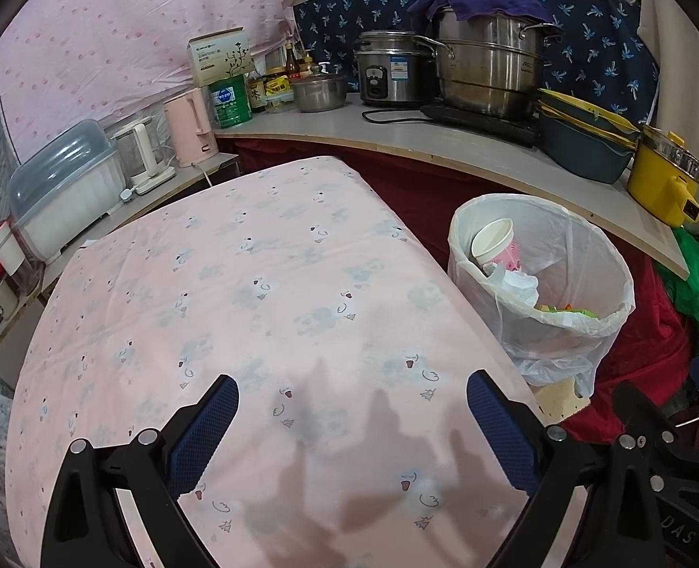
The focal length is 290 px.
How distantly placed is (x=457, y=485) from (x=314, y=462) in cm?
9.4

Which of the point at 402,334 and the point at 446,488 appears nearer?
the point at 446,488

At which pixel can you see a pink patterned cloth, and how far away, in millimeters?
(237,314), 265 millimeters

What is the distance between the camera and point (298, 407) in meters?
0.194

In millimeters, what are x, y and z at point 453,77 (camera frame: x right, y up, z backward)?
(231, 465, -499)

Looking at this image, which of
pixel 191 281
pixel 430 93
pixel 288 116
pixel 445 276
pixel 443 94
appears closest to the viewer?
pixel 445 276

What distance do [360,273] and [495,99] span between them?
0.541 m

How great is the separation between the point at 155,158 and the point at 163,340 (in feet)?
2.266

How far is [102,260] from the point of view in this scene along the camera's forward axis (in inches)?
15.70

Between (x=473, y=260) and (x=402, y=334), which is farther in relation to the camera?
(x=473, y=260)

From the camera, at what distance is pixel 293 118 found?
76.6 centimetres

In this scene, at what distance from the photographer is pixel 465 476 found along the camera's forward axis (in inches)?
5.61

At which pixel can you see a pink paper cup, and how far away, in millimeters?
[495,246], 345 millimeters

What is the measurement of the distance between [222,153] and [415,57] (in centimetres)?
66.2

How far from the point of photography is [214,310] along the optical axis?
27.4 cm

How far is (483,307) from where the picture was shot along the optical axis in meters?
0.248

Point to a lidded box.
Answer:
[62, 187]

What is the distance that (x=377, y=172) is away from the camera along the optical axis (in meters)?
0.653

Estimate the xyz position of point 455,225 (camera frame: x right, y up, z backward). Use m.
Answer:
(0.120, 0.067, -0.309)

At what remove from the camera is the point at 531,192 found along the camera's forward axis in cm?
35.7

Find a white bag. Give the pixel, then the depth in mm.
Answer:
[544,286], 403 mm
